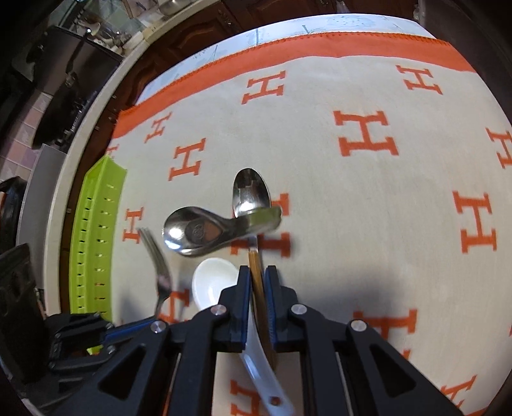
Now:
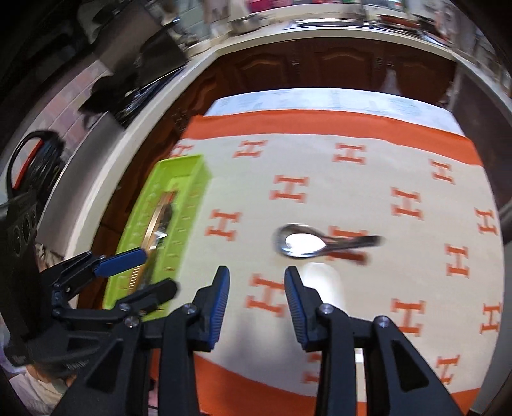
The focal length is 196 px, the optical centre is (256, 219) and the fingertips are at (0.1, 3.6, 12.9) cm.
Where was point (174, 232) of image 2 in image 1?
[95, 245]
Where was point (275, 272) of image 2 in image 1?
[174, 276]
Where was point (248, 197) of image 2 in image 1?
[150, 185]
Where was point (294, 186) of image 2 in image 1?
[191, 155]
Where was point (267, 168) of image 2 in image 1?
[169, 143]
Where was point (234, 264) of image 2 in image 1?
[142, 270]
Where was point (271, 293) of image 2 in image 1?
[174, 304]
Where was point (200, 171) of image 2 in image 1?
[107, 172]
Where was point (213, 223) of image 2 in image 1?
[126, 225]
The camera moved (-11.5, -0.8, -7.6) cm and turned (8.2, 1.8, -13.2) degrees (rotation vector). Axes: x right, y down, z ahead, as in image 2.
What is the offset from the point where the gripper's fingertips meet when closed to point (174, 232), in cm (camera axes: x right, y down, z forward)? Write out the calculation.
In image 1: (95, 245)
Lens distortion: too large to triangulate
Estimated depth ≈ 25.9 cm
Right of the camera ≈ -11.6 cm
Down from the camera ≈ 1.8 cm
From the fingertips = (right, down, depth) - fingertips = (-11.6, 1.8, 25.9) - (0.1, 3.6, 12.9) = (-11.7, -1.8, 13.0) cm
Would closing now pinch that exact spot? no
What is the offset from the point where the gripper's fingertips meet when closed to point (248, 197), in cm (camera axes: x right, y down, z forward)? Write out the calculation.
In image 1: (150, 185)
Lens distortion: too large to triangulate
Estimated depth ≈ 29.1 cm
Right of the camera = (x - centre x) · depth / focal length = (248 - 256) · 29.1 / 196 = -1.2 cm
Down from the camera = (y - centre y) · depth / focal length = (197 - 219) · 29.1 / 196 = -3.3 cm
From the fingertips = (right, down, depth) - fingertips = (-1.2, -3.3, 29.1) - (0.1, 3.6, 12.9) = (-1.3, -6.9, 16.2) cm
Would closing now pinch that exact spot? no
